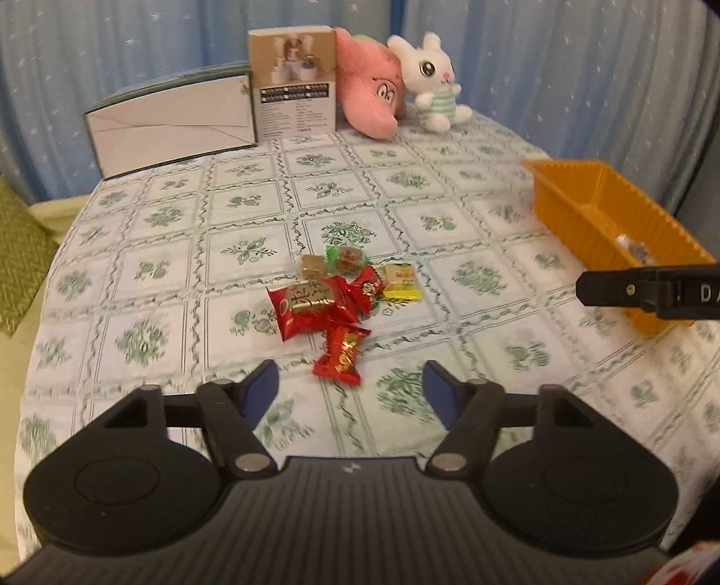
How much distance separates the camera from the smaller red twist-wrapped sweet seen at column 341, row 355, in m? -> 0.224 metres
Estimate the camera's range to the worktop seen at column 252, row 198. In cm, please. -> 37.7 centimetres
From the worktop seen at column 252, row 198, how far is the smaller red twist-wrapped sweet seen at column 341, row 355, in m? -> 0.241 metres
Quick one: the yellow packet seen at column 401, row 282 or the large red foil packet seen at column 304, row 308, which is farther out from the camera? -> The yellow packet
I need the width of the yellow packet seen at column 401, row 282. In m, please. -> 0.029 metres
